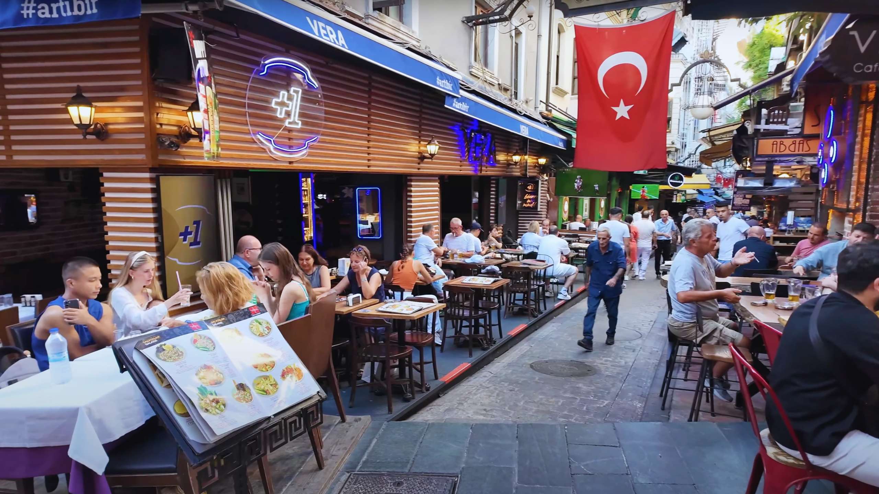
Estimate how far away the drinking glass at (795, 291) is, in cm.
451.6
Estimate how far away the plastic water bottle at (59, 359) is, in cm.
288.3
